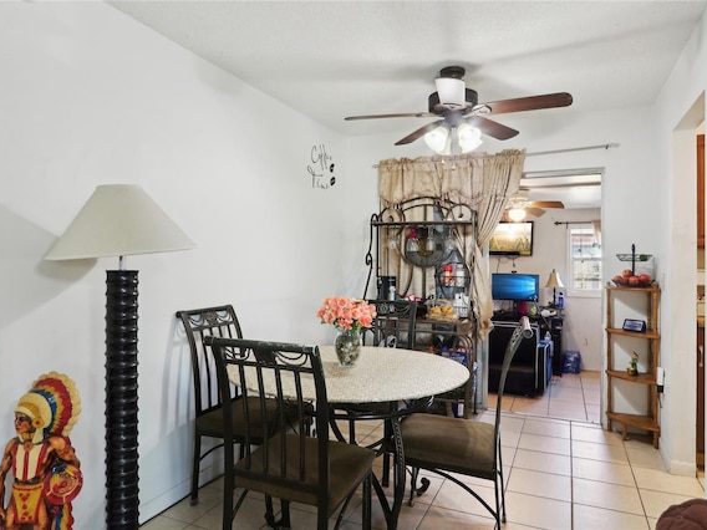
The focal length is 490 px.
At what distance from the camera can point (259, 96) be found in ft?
10.8

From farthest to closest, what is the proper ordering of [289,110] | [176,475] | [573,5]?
1. [289,110]
2. [176,475]
3. [573,5]

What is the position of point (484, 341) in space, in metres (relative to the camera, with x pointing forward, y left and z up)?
(4.21, -1.13, -0.66)

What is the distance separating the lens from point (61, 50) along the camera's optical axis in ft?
6.66

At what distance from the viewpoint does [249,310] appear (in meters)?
3.18

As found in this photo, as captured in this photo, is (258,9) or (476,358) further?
(476,358)

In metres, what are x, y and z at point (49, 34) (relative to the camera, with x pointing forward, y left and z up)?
(1.98, 1.23, 0.93)

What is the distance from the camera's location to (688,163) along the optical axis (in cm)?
292

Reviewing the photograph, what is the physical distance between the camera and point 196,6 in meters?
2.25

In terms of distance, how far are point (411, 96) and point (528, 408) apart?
286 centimetres

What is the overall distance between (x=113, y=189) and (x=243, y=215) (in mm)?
1269

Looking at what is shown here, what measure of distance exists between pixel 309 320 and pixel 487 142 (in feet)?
6.74

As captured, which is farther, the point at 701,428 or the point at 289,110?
the point at 289,110

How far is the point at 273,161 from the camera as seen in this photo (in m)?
3.45

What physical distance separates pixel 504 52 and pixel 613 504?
8.12 feet

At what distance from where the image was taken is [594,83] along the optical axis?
3.18 meters

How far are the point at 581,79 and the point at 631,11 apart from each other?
0.85 meters

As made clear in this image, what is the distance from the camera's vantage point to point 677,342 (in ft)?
9.58

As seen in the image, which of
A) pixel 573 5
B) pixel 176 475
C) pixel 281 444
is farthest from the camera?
pixel 176 475

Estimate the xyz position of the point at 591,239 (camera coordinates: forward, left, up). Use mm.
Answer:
(6727, -3261, 349)

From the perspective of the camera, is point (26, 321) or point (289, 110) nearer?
point (26, 321)

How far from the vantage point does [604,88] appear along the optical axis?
3264 mm

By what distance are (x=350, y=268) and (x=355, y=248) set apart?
19 centimetres
